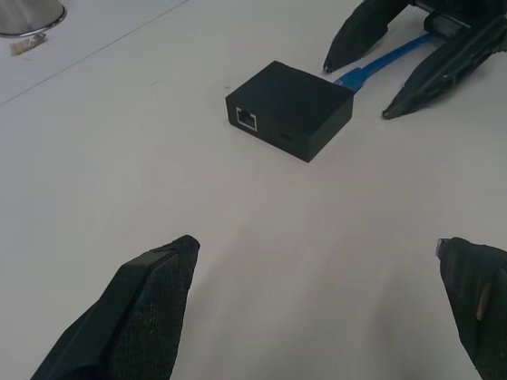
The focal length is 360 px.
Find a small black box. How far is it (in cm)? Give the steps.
Pixel: (289, 108)
Edge pixels: (244, 84), (338, 130)
Apparent size = √((338 - 244)² + (130 - 84)²) = 105 px
Physical size ≈ 6.0 cm
Distance from the camera = focal length × physical size / apparent size = 360 × 6.0 / 105 = 20.6 cm
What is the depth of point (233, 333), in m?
0.133
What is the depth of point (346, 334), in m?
0.134
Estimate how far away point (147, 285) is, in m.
0.071
